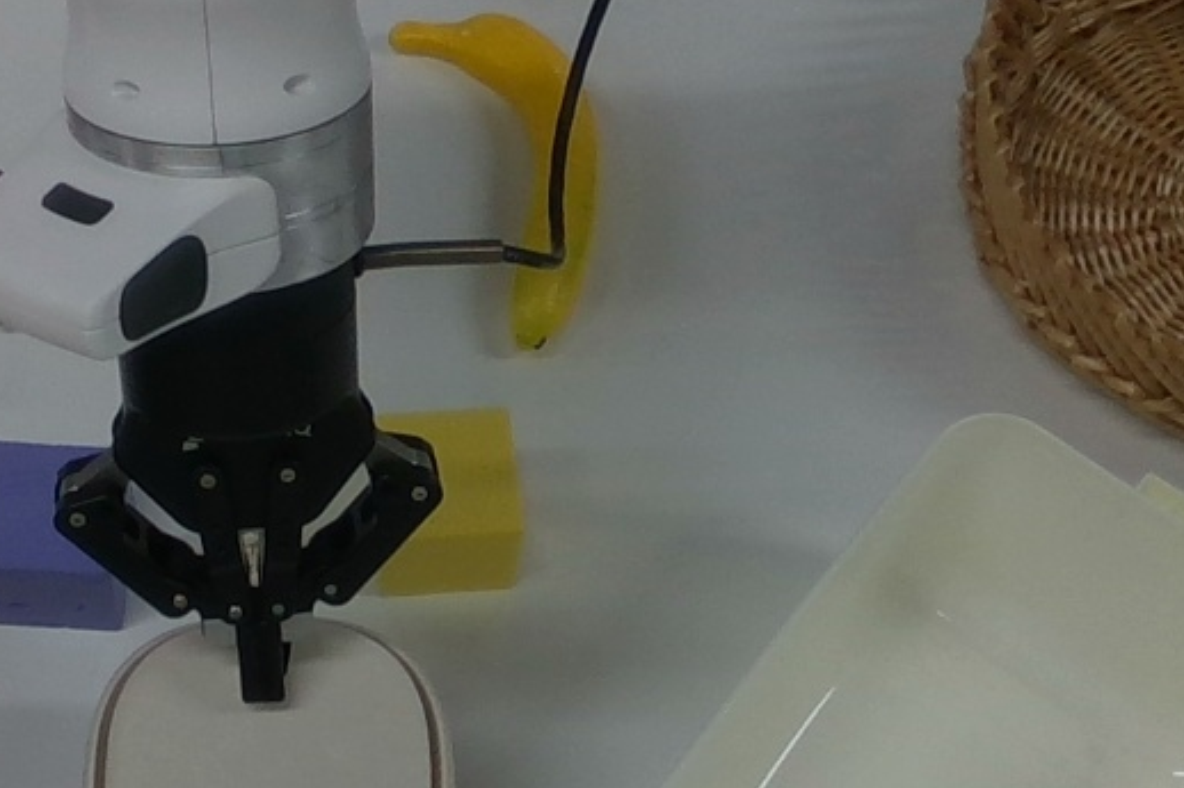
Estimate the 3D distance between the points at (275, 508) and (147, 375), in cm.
6.8
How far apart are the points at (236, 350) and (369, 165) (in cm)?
6.6
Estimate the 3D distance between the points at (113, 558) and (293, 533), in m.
0.060
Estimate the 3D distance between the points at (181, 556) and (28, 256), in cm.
17.0
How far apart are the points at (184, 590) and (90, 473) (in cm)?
5.1
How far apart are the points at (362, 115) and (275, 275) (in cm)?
5.1
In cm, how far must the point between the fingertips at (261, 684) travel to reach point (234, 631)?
3.3
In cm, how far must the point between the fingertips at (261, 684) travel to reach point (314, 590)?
5.5
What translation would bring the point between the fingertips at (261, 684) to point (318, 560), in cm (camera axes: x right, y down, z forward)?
2.1, -4.4, -3.1
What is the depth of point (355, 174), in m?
0.576
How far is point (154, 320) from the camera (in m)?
0.546
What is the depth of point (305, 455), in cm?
64.6
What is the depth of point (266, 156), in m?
0.548
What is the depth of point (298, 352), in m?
0.597
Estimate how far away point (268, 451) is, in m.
0.643
